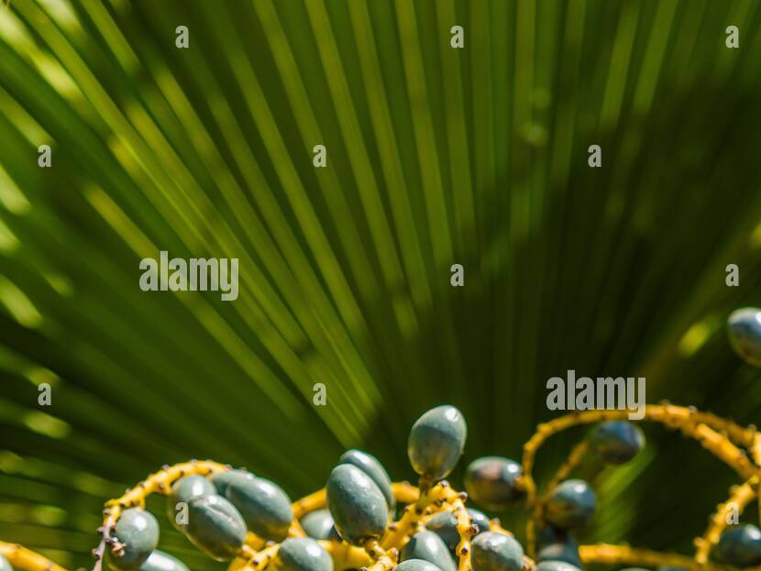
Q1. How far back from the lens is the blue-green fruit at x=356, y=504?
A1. 43.8 centimetres

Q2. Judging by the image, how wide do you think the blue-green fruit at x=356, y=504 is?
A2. 1.3 centimetres

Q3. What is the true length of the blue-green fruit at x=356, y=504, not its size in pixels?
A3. 1.9 centimetres

